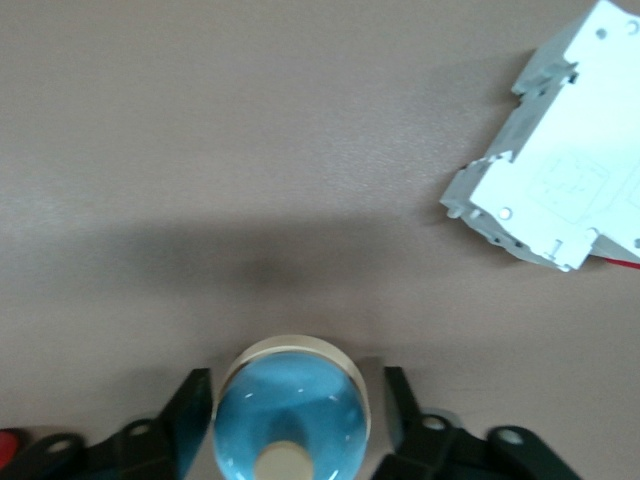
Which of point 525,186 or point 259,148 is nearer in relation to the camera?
point 525,186

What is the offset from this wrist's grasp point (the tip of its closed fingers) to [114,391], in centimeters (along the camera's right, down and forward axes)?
(-7.8, 0.4, 0.0)

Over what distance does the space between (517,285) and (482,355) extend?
3.3 centimetres

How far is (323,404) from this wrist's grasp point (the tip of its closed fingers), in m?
0.031

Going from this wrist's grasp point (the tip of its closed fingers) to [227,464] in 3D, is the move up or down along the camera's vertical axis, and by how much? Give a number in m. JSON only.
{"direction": "down", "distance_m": 0.020}

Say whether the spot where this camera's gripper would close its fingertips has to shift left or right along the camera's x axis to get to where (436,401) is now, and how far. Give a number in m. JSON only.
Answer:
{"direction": "right", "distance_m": 0.059}

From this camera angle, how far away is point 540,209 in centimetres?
12.2

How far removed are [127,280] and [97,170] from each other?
46mm

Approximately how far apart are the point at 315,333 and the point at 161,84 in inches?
4.66

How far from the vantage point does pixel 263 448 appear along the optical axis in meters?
0.126

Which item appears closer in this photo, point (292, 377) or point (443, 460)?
point (443, 460)

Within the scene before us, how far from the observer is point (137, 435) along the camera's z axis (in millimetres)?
107

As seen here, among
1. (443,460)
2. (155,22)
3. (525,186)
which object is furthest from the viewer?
(155,22)

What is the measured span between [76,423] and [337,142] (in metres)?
0.163

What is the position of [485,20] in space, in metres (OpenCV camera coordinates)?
(0.064, -0.087, 0.150)

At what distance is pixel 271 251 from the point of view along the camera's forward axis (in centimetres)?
15.9

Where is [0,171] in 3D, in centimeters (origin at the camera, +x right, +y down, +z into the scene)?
(-13.1, -2.9, 15.7)

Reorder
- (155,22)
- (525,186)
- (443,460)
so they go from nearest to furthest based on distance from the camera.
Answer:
(443,460) < (525,186) < (155,22)

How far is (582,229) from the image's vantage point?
123mm

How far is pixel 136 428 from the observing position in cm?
10.9

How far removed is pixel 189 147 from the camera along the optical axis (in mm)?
155

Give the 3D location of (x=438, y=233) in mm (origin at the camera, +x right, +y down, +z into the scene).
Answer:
(47, -3, 157)

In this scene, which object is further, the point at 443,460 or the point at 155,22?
the point at 155,22

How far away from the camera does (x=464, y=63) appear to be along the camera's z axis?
15.1 centimetres

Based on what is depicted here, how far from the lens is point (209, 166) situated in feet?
0.510

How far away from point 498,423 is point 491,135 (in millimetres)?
121

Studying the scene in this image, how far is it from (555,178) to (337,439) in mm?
113
